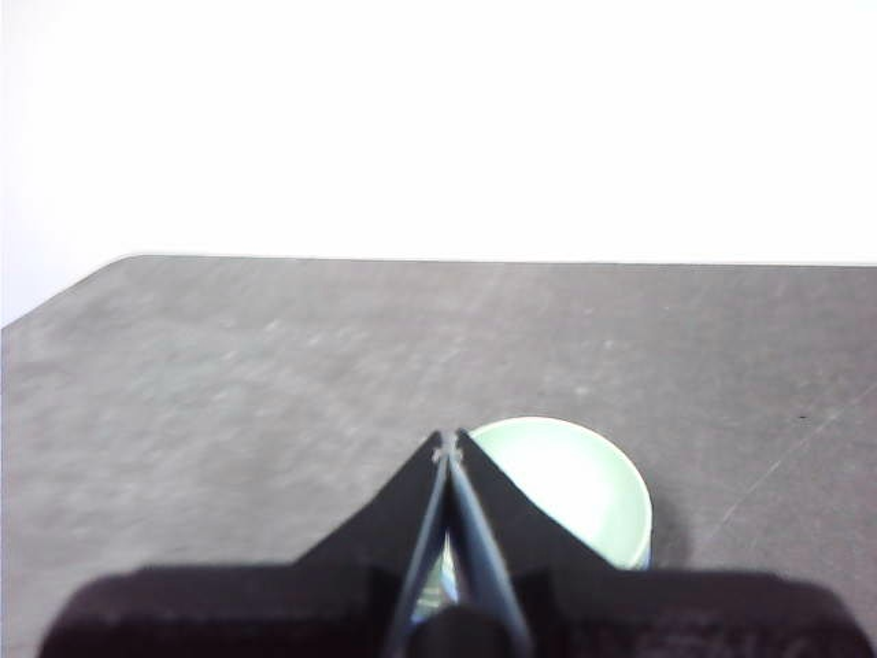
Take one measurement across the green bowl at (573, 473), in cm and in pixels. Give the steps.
True size: about 12.4 cm
Edges: (504, 420), (650, 533)
Size in pixels = sqrt((650 - 504)^2 + (533 - 420)^2) = 185 px
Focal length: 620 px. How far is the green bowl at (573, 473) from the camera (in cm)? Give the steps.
Distance from the camera = focal length * true size / size in pixels = 620 * 12.4 / 185 = 41.6 cm
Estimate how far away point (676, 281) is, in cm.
73.5
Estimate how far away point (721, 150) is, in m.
0.685
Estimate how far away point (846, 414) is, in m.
0.515
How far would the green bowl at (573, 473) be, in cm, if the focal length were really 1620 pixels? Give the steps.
Distance from the camera = focal length * true size / size in pixels = 1620 * 12.4 / 185 = 108.6 cm
